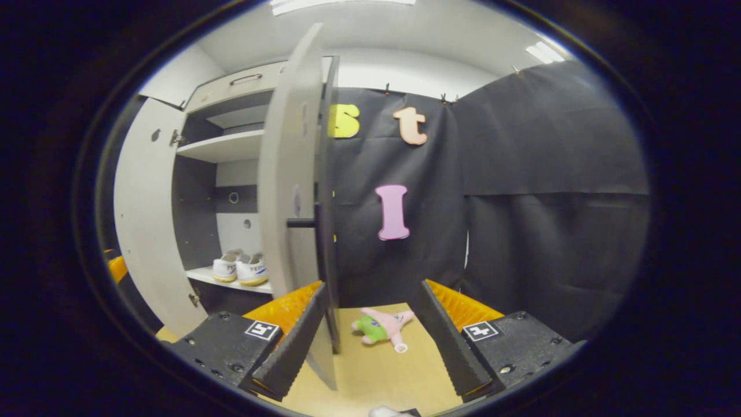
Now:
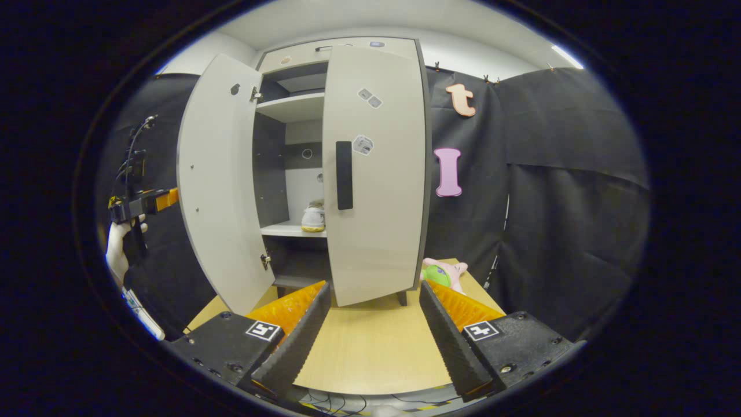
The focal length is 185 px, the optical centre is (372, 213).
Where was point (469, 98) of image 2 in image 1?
[420, 123]
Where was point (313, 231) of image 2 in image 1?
[222, 281]
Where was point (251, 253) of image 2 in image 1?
[180, 293]
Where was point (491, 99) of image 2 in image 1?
[447, 122]
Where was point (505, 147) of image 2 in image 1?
[463, 176]
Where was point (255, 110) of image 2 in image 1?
[175, 155]
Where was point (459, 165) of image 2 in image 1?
[406, 203]
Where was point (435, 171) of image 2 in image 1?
[375, 212]
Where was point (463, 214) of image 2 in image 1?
[415, 255]
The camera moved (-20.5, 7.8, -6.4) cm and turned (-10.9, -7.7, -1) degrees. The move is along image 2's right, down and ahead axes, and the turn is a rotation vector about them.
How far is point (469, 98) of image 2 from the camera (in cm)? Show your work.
Match in image 1: (420, 123)
Lens distortion: too large to triangulate
Depth by eye ≈ 84.1 cm
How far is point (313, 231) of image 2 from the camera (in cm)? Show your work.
Match in image 1: (222, 281)
Lens distortion: too large to triangulate
Depth by eye ≈ 50.5 cm
